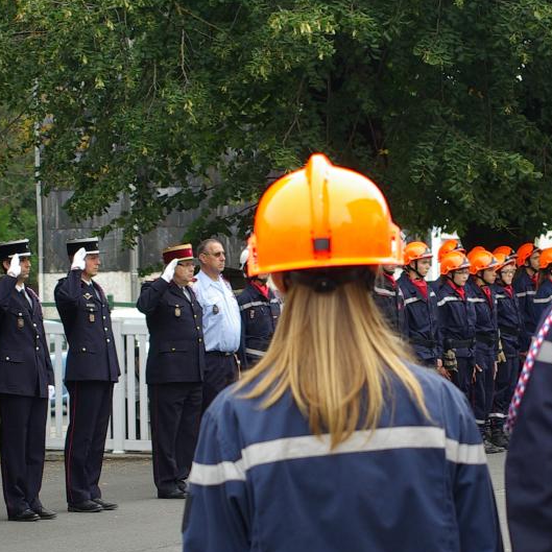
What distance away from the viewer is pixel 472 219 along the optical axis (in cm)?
2288

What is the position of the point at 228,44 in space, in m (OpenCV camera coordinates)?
(-0.59, -2.85, 20.68)

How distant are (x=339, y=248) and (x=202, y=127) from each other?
688 inches

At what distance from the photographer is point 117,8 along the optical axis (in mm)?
20681

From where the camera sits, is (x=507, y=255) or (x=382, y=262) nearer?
(x=382, y=262)

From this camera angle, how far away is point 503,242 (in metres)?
24.4

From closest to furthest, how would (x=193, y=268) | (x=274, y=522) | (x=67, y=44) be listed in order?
(x=274, y=522) → (x=193, y=268) → (x=67, y=44)

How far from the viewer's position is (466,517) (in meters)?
3.17

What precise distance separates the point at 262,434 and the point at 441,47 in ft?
57.1

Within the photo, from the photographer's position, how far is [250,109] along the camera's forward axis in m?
22.4

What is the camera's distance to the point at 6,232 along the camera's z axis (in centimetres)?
4203

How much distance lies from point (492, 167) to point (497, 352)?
2.27 meters

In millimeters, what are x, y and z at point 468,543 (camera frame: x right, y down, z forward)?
(366, 509, 3172)

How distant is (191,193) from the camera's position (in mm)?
23131

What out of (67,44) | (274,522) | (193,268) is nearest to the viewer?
(274,522)

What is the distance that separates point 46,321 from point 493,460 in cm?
524

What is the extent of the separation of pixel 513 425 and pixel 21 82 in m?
18.8

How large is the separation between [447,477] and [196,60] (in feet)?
60.1

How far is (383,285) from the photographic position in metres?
17.8

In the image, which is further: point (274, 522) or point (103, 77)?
point (103, 77)

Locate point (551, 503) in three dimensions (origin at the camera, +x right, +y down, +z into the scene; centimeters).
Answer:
(54, 44, 324)

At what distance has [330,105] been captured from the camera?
22.3 metres

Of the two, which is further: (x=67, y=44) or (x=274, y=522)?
(x=67, y=44)
